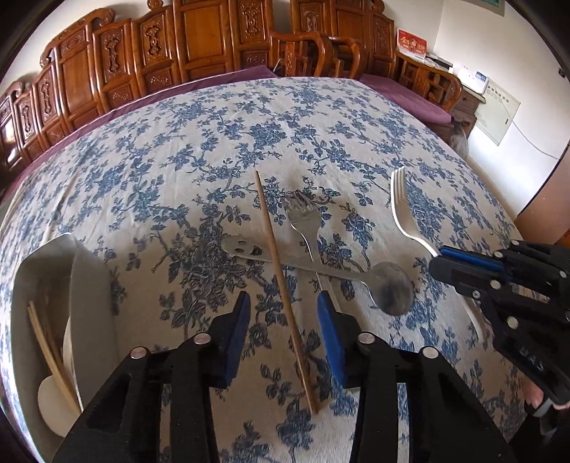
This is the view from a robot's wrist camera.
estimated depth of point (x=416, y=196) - 22.1cm
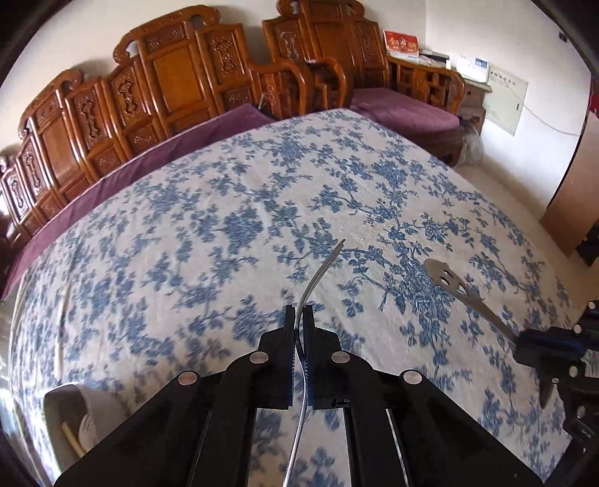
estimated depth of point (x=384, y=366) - 16.3cm
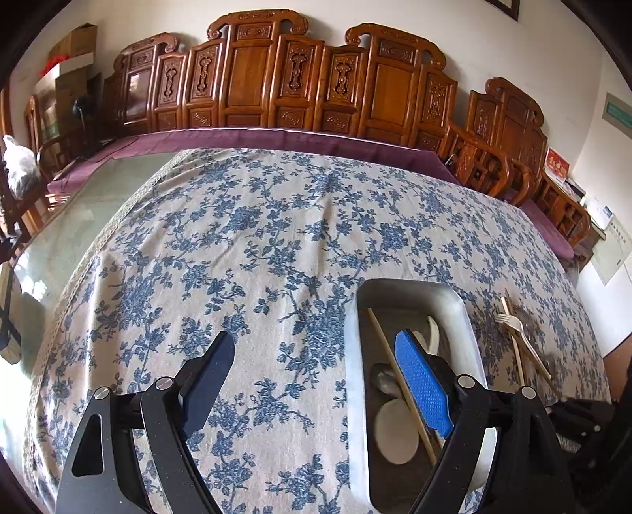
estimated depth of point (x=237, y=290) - 26.2cm
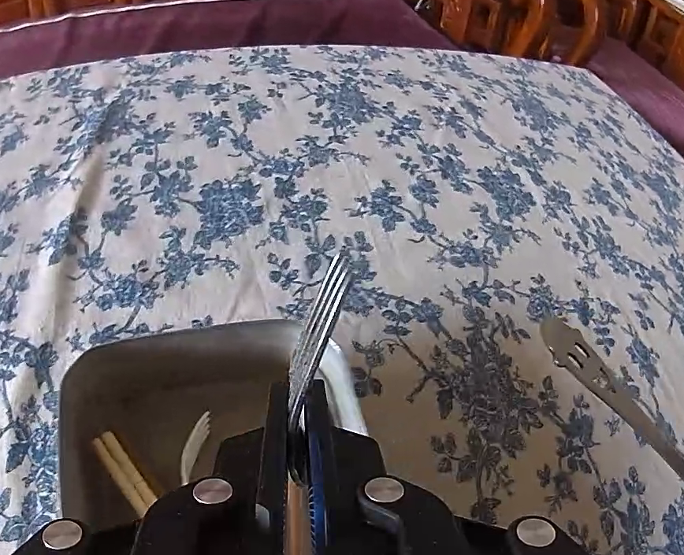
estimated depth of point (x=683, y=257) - 37.9cm
